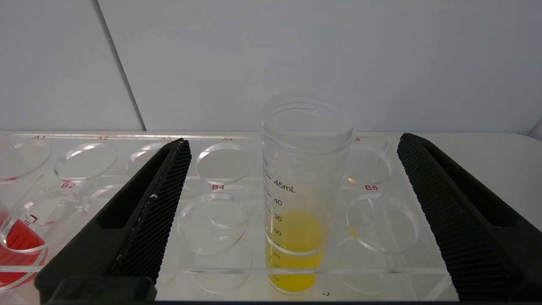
<question>Compared with the surface at column 463, row 57, is the surface at column 438, row 274 closer to the camera?</question>
<answer>Yes.</answer>
<question>Give the 3D distance separating the surface at column 138, row 15 and the surface at column 63, row 266. A rough figure will do.</question>
<answer>20 cm.</answer>
<question>camera to the surface at column 63, row 266 distance pls
A rough figure will do.</question>
<answer>6 cm.</answer>
<question>What's the straight distance from the surface at column 438, row 274 over to the surface at column 74, row 62? A rough figure will do.</question>
<answer>32 cm.</answer>
<question>From this vantage point, how far off is the surface at column 74, row 62? A rough figure will do.</question>
<answer>23 cm.</answer>
